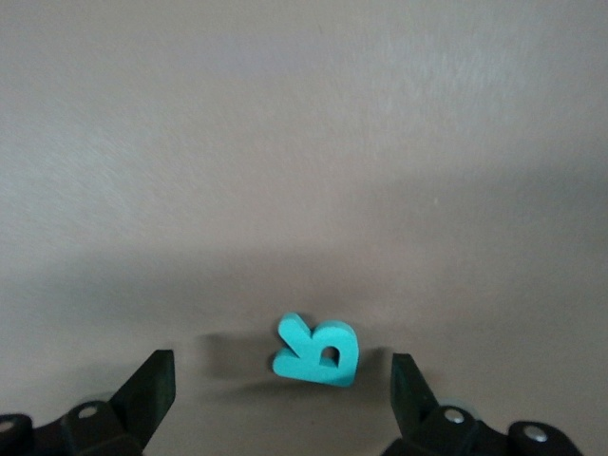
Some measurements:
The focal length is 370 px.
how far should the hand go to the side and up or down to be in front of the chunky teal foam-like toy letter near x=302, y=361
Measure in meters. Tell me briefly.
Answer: You'd go 0.009 metres to the right and 0.011 metres up.
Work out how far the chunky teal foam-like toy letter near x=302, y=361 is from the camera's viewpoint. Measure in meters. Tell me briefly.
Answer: Roughly 0.148 metres.
